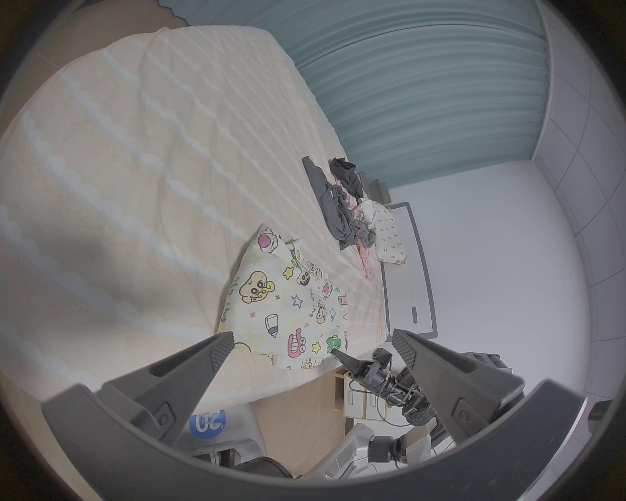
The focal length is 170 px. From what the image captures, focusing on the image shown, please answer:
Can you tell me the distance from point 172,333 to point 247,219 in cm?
19.7

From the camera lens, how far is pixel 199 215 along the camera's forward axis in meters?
0.194

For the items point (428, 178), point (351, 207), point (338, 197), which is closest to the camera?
point (338, 197)

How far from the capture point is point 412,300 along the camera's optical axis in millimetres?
1376

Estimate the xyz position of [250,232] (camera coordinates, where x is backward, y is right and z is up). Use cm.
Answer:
(-27.0, -10.1, 3.0)

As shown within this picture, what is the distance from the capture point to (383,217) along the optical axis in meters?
1.626

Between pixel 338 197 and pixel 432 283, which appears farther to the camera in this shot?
pixel 432 283

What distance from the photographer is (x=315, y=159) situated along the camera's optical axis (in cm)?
59.9

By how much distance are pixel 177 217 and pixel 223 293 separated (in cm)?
11.1

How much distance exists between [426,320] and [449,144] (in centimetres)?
177.5

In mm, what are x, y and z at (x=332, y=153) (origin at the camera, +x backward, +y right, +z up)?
(-833, 109, 525)

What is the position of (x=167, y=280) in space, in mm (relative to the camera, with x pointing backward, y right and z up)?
(-144, -152, -32)

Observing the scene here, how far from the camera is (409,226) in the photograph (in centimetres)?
167.1

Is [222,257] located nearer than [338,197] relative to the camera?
Yes

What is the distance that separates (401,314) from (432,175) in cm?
167.4

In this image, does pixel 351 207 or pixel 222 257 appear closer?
pixel 222 257

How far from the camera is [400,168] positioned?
170.8cm

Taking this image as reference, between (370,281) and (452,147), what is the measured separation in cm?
173.5

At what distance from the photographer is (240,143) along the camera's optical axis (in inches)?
10.91

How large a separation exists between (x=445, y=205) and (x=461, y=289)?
0.927m

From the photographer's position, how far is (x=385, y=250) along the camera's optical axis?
1454mm

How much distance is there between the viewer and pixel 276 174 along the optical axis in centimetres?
36.7

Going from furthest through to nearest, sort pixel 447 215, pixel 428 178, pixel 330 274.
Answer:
pixel 428 178, pixel 447 215, pixel 330 274
